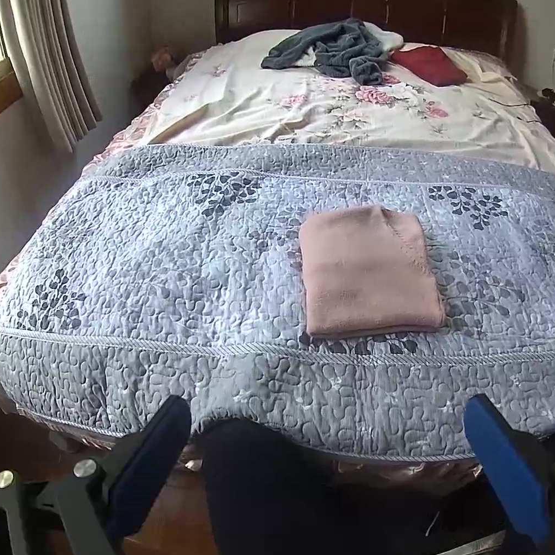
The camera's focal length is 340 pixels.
which way must the pink garment near [370, 273] travel sideways to end up centred in the photo?
left
Is the pink garment near [370, 273] too wide to grasp if the fingers open to 500 mm? (yes/no)
no
To be at the pink garment near [370, 273], must the grey crumpled garment near [331, 52] go farther from the camera or closer to it?
closer
quick one: in the image, would the grey crumpled garment near [331, 52] go down or up to get to the pink garment near [370, 273]?
down
